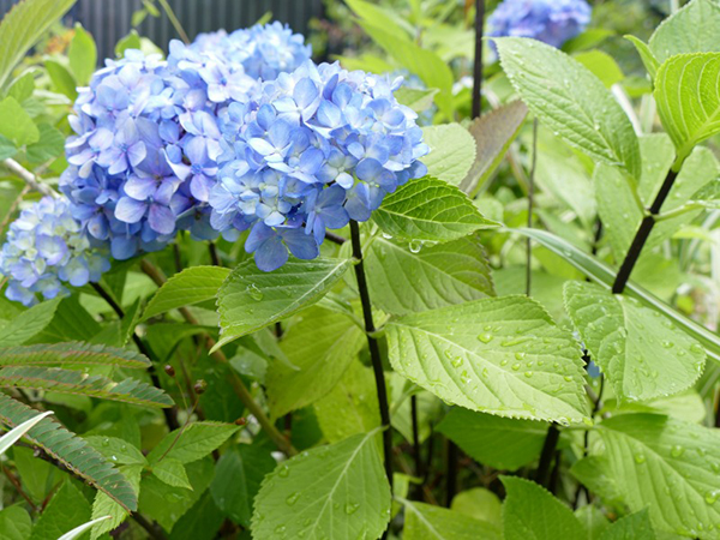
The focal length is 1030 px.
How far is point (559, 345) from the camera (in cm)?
66.4
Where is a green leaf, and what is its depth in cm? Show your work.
Location: (493, 359)
Endpoints: (385, 330), (582, 381)
Span in the image = √((582 − 385)² + (381 − 330)²) = 203 px
True span ≈ 13.3 cm
Depth = focal length × true span / span in the image = 1030 × 13.3 / 203 = 67.5 cm
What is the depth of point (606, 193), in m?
0.896
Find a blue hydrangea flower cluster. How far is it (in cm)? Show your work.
Location: (161, 136)
Endpoints: (87, 229), (269, 25)
Span in the image = √((269 − 87)² + (229 − 25)²) = 273 px
True span ≈ 20.3 cm
Depth = focal length × true span / span in the image = 1030 × 20.3 / 273 = 76.6 cm
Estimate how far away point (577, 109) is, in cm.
77.8
